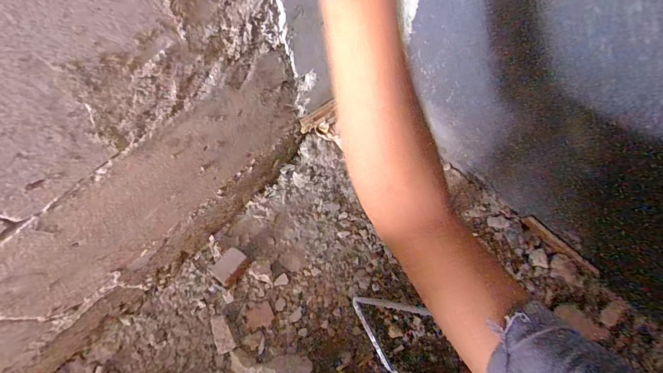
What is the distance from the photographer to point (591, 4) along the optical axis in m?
0.337

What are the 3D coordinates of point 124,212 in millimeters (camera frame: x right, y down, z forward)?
(-265, 33, 422)

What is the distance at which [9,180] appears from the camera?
287 millimetres

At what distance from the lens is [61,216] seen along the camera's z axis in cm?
35.4

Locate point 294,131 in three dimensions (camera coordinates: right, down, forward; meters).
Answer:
(-0.069, -0.102, 0.608)

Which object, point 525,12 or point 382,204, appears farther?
point 525,12

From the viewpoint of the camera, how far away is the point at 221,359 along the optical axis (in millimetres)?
614

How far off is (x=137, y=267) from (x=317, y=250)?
1.052ft

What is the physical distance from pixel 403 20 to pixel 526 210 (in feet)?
1.393

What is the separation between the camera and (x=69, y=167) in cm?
32.1

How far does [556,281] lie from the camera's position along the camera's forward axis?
630mm

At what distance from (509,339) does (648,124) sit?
0.324 meters

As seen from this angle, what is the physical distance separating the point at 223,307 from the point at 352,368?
0.271m

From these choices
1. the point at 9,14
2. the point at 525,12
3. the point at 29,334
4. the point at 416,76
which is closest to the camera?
the point at 9,14

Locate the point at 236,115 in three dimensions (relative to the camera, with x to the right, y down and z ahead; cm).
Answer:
(-13.2, -9.8, 45.6)

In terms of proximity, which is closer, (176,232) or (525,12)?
(525,12)

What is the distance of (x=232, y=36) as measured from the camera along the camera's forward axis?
358 millimetres

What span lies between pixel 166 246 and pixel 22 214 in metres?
0.253

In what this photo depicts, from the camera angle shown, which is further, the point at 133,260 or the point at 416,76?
the point at 416,76

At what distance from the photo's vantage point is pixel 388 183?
0.279 m

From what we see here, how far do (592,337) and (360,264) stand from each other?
0.439 m

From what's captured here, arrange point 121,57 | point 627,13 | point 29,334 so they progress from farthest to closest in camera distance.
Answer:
point 29,334
point 627,13
point 121,57

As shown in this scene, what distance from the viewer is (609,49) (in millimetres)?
356
